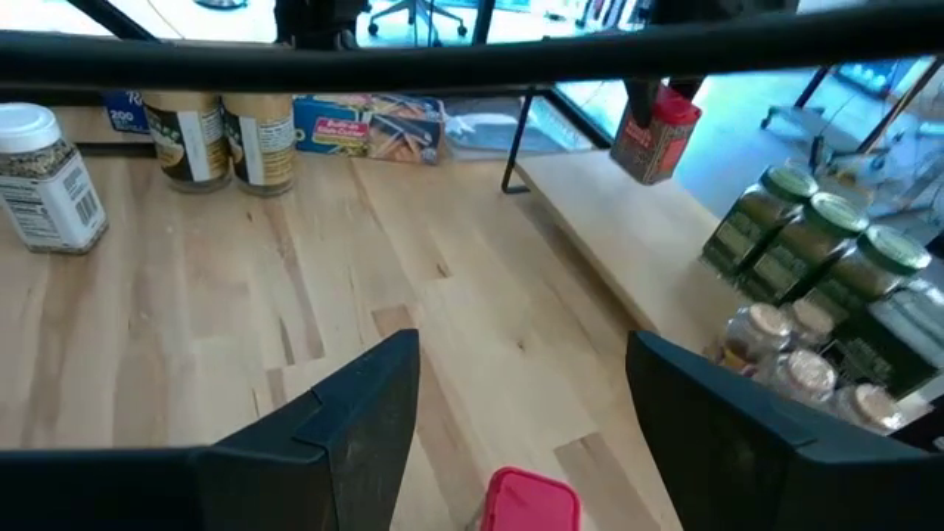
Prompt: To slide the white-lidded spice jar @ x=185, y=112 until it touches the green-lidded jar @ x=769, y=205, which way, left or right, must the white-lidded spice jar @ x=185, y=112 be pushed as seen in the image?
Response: Right

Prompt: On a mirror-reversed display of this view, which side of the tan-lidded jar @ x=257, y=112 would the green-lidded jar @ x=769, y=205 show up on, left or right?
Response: Left

